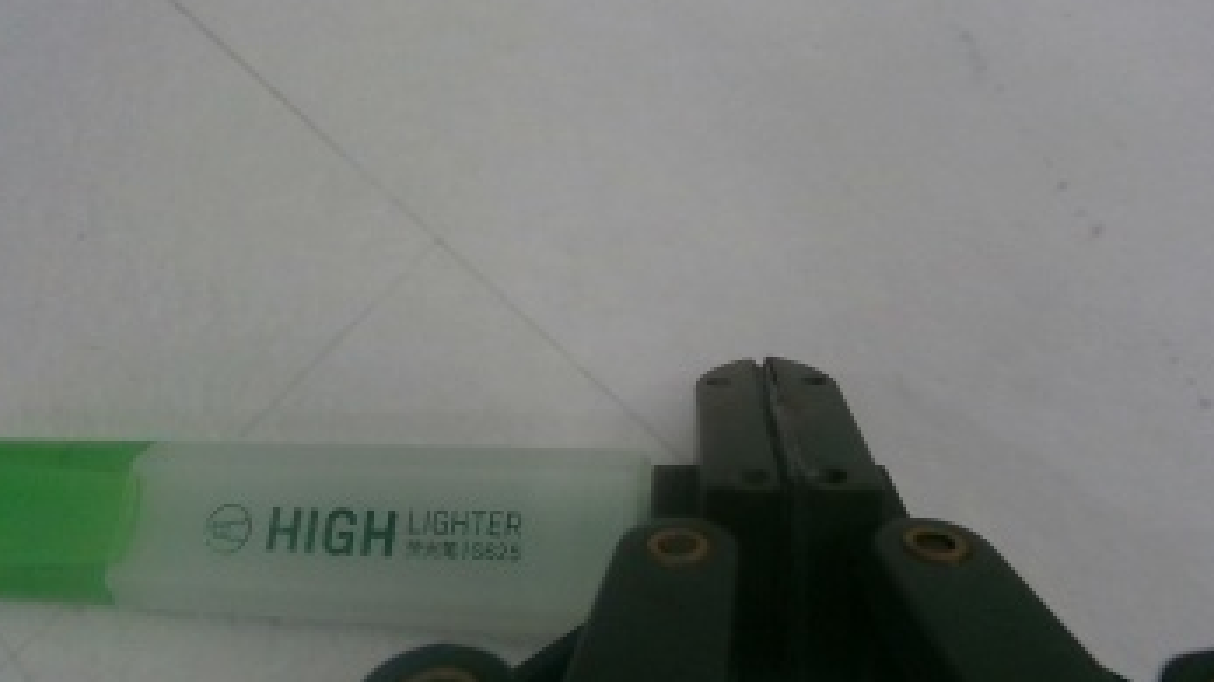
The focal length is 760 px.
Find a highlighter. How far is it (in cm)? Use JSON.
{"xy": [362, 533], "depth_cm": 11.0}
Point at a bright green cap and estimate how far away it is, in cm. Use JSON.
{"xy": [40, 494], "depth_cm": 11.7}
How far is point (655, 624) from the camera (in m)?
0.06
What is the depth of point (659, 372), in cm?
12.3
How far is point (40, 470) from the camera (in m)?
0.12
